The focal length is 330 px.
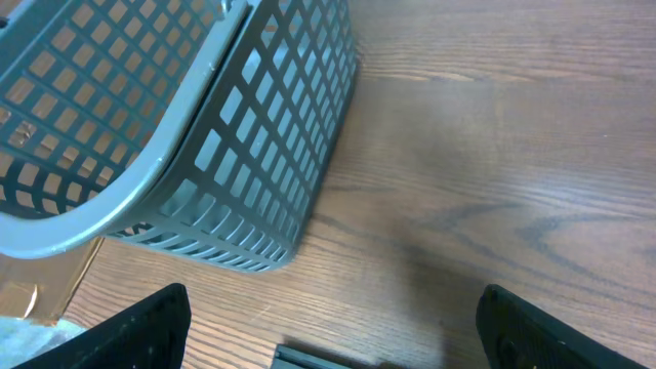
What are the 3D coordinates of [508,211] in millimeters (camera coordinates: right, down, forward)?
(199, 30, 369)

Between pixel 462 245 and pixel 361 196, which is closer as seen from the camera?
pixel 462 245

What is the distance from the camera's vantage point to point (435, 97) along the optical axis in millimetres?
465

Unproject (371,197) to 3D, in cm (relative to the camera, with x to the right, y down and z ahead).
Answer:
(5.3, 1.6, 42.5)

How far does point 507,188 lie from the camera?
0.38m

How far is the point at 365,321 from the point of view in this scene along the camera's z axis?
0.36 metres

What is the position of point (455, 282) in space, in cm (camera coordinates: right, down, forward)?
(13.3, 10.4, 35.2)

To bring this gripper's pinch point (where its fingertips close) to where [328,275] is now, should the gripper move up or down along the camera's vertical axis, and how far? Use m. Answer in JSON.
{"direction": "down", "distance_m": 0.074}

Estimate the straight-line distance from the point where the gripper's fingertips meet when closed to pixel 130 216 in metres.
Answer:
0.12

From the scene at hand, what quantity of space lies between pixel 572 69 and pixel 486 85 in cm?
10.4

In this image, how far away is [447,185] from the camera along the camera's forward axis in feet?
1.32

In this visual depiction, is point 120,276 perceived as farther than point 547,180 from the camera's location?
Yes

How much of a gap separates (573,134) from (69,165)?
0.57 metres

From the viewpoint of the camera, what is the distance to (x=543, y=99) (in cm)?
41.6

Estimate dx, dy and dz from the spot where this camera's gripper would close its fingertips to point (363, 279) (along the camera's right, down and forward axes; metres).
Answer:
(0.039, 0.075, 0.287)

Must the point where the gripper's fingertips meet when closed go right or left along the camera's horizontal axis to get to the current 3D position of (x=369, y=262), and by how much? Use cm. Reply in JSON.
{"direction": "right", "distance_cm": 4.7}

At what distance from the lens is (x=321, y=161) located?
0.41 m

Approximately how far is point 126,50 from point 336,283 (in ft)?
1.25

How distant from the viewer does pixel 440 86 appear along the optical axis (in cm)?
47.1

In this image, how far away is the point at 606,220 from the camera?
0.34 metres

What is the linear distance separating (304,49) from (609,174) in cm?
34.7

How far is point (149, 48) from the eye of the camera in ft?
1.42

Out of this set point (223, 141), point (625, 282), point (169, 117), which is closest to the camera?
point (169, 117)

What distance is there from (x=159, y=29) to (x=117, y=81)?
97 millimetres

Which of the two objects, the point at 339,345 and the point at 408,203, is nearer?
the point at 339,345

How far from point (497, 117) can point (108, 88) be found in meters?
0.48

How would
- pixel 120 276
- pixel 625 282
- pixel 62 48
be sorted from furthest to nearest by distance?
1. pixel 120 276
2. pixel 62 48
3. pixel 625 282
